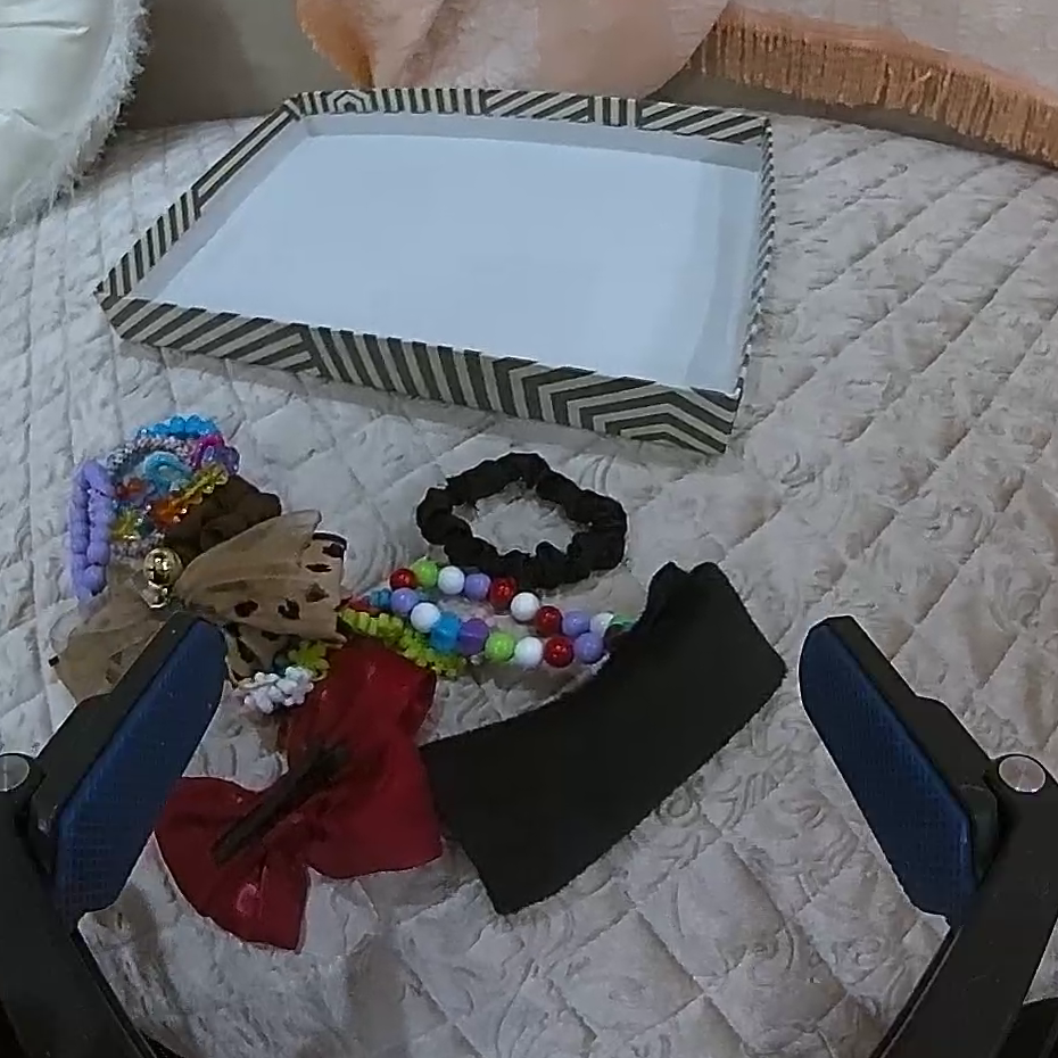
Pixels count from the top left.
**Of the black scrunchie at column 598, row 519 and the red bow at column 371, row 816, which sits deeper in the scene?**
the black scrunchie

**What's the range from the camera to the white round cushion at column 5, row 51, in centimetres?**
around 40.1 centimetres

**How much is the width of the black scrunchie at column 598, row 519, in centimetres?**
around 6.5 centimetres

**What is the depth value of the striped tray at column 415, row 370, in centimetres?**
around 28.2 centimetres

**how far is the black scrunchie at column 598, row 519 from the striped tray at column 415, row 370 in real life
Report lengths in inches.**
around 3.8 inches

